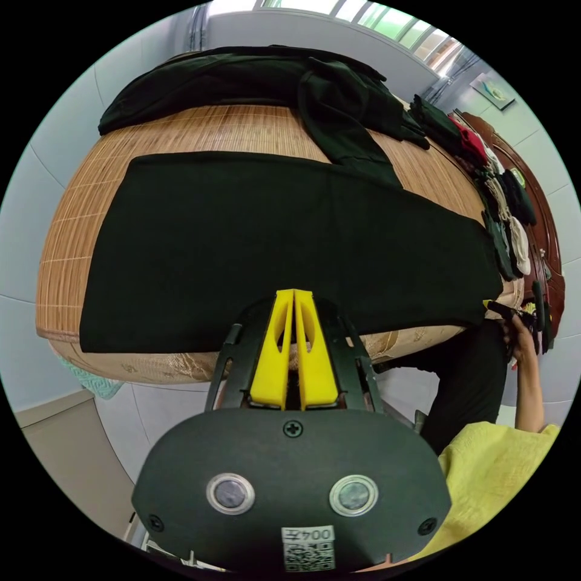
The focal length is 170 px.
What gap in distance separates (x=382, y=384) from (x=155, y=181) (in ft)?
4.73

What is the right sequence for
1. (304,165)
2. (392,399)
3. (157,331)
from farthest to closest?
(392,399) > (304,165) > (157,331)

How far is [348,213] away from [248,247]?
6.29 inches

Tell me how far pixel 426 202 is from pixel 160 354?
1.841 ft

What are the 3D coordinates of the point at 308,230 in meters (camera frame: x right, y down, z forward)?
(0.023, -0.086, 0.218)

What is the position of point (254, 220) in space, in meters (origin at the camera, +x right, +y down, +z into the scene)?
(-0.047, -0.095, 0.203)

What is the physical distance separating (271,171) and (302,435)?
291 millimetres

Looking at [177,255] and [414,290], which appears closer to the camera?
[177,255]

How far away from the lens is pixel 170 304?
16.6cm

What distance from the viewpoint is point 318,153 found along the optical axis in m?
0.26

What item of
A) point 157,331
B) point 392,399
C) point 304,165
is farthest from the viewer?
point 392,399

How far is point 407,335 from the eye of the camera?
0.24 meters

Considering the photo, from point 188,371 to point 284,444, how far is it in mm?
186

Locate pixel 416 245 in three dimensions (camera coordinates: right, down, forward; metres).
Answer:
(0.232, -0.092, 0.259)

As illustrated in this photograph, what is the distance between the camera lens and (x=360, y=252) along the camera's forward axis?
0.756 ft

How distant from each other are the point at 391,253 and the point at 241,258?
22.5cm

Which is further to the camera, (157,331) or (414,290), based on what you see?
(414,290)

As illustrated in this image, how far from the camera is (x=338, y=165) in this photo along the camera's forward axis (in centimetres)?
24.4

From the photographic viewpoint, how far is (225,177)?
0.20 metres

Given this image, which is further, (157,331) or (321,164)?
(321,164)

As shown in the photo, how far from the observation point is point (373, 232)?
241 mm

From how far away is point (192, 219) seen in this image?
18.5 centimetres

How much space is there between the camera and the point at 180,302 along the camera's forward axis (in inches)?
6.65
